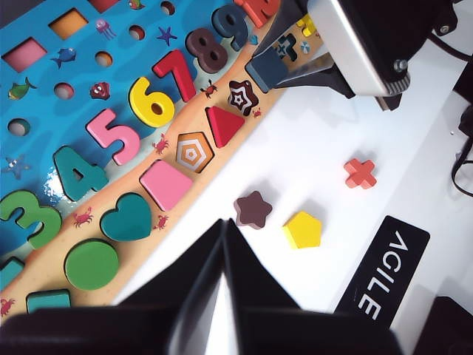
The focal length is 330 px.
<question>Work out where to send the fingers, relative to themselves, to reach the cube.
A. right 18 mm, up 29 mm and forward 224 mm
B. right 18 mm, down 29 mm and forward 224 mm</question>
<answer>A. right 18 mm, up 29 mm and forward 224 mm</answer>
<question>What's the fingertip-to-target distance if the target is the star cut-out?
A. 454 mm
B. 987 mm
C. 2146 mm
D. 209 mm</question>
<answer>D. 209 mm</answer>
